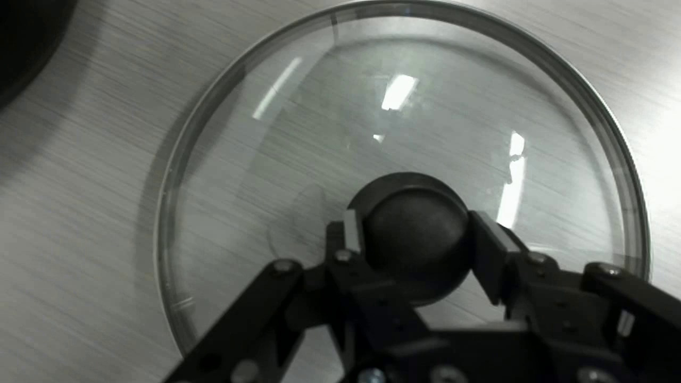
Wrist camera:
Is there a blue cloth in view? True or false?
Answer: false
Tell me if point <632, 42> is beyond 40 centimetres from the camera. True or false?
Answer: false
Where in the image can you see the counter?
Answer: <69, 223>
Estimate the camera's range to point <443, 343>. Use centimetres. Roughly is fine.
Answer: 8 centimetres
